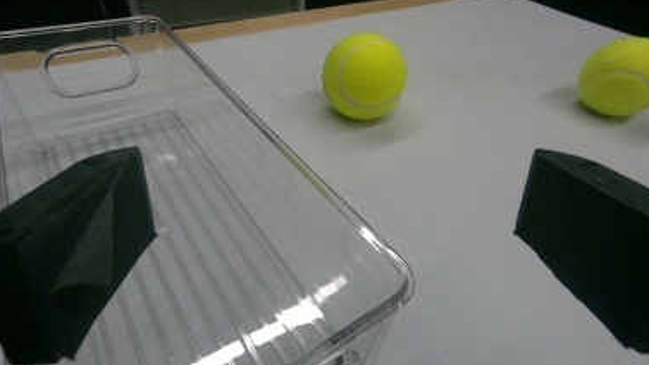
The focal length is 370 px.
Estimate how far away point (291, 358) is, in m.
0.159
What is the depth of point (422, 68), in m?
0.400
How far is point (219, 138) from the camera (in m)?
0.252
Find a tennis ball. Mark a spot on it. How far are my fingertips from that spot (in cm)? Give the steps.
Where the fingertips would meet: pixel (352, 205), depth ≈ 11.2 cm
Tennis ball: pixel (625, 76), depth ≈ 30.4 cm
Ahead = object depth − fingertip depth = 30.4 − 11.2 = 19.2 cm
Right of the fingertips ≈ 24.4 cm
Down from the fingertips ≈ -9.5 cm
Total distance = √(ahead² + right² + down²) = √(19.2² + 24.4² + (-9.5)²) = 32.5 cm
